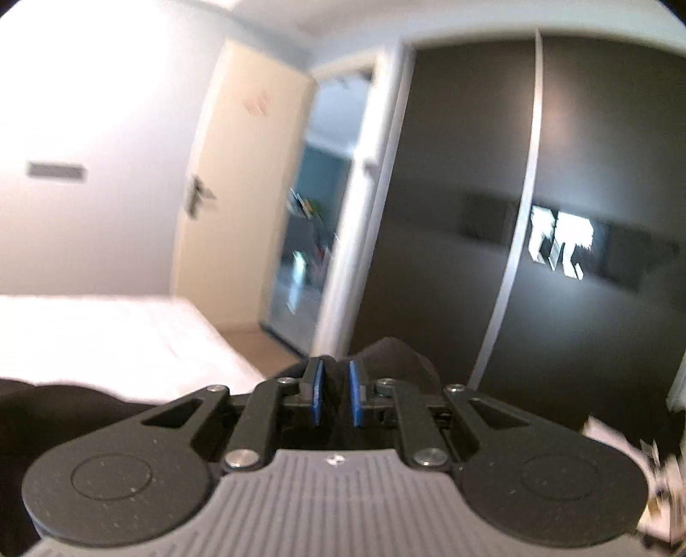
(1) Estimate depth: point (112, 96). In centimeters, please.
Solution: About 136.5 cm
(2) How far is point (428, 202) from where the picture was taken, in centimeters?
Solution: About 150.2 cm
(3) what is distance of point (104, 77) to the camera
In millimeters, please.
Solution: About 1272 mm
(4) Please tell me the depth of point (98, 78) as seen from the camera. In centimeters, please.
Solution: About 124.8 cm
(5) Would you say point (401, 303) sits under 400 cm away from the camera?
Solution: Yes
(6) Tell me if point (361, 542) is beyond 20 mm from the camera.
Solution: Yes
